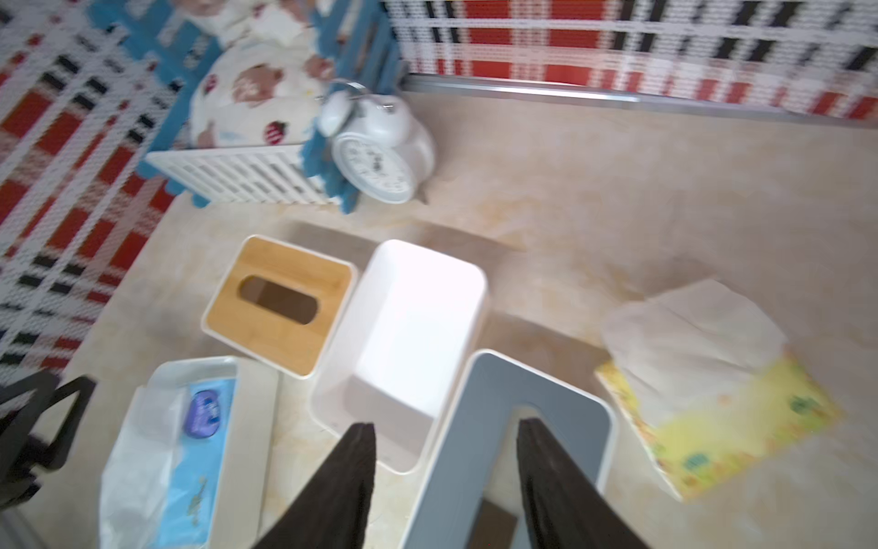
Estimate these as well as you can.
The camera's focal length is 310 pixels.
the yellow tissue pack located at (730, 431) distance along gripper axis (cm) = 11.0
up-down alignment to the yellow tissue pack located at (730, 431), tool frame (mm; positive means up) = -135
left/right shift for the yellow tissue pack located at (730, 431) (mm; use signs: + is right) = 236
